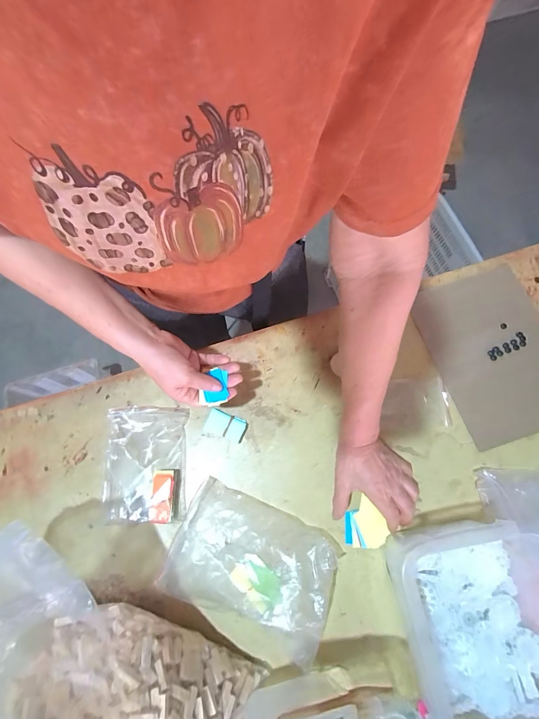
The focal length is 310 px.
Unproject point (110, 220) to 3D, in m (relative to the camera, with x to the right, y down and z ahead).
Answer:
(-0.125, -0.110, 0.244)

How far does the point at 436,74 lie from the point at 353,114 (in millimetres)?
46

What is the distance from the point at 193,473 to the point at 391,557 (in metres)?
0.311

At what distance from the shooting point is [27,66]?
0.150m

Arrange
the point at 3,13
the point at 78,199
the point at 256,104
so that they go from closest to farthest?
1. the point at 3,13
2. the point at 256,104
3. the point at 78,199

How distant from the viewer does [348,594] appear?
435 millimetres

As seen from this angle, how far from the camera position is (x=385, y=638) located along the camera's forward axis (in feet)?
1.369

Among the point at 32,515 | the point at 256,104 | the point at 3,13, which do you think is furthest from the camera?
the point at 32,515

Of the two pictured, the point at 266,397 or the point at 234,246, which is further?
the point at 266,397

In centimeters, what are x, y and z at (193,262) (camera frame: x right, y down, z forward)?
(-7.5, -9.6, 30.5)

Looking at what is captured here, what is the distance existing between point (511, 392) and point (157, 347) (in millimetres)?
556

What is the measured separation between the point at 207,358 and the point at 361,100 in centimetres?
33.7

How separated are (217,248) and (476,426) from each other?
480 mm

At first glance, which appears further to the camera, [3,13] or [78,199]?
[78,199]

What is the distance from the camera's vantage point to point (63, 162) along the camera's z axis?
19.9 cm

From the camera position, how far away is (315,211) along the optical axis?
29.6cm

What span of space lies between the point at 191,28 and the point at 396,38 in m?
0.105

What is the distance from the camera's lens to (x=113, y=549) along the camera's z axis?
455 millimetres

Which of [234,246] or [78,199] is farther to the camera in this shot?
[234,246]

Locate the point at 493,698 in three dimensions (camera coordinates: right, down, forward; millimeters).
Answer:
(270, 409, 374)

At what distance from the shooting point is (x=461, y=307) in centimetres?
55.5

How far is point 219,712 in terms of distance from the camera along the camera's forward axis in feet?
1.134

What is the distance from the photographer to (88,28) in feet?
0.467
